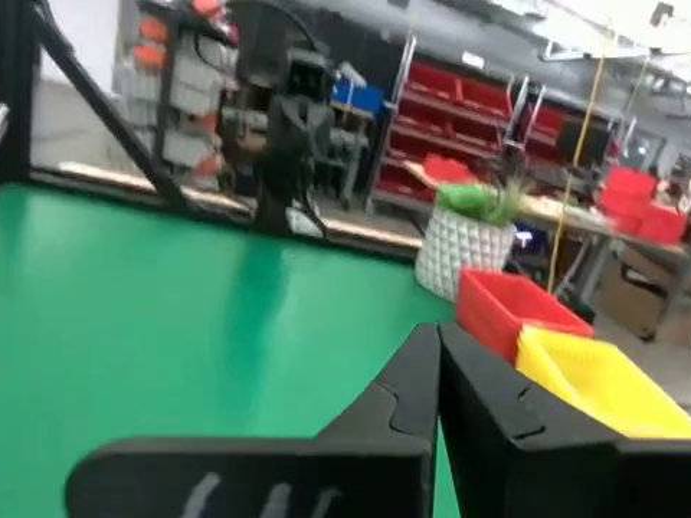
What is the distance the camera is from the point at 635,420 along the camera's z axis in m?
0.400

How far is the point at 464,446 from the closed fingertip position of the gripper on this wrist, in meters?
0.033

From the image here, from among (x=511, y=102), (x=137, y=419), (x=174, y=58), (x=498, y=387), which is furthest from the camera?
(x=511, y=102)

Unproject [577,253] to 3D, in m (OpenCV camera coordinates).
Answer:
(1.606, -0.035, 3.085)

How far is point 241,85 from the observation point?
542 millimetres

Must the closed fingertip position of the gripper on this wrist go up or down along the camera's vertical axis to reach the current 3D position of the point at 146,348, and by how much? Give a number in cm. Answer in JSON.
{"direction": "down", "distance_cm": 5.5}

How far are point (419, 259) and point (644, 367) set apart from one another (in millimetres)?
2543

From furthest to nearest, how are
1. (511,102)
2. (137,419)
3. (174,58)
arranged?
1. (511,102)
2. (174,58)
3. (137,419)

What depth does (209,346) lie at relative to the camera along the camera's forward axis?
424 mm

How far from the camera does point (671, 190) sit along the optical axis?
2.520 meters

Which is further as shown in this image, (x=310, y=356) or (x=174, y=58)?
(x=174, y=58)

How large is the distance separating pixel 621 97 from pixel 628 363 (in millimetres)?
4483

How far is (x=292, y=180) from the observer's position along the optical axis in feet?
2.373

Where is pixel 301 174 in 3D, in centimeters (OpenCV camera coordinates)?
(-6.4, -12.6, 71.0)

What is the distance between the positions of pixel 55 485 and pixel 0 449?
0.140ft

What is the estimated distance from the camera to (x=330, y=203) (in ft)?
11.523

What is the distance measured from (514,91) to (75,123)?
301.7 centimetres

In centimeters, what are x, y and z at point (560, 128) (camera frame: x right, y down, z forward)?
(153.0, -92.5, 318.7)

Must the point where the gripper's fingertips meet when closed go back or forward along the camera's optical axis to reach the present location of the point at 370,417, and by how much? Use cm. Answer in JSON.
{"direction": "back", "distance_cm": 4.5}

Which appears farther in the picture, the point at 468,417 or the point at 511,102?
the point at 511,102

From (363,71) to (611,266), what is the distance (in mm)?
2268

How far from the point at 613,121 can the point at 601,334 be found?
1590 mm

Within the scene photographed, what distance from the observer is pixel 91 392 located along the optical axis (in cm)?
33.9

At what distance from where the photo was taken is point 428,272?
679mm

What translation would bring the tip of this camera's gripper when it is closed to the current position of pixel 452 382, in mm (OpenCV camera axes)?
(-1, 3, -25)

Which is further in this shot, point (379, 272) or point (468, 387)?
point (379, 272)

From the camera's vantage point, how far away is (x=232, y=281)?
556 mm
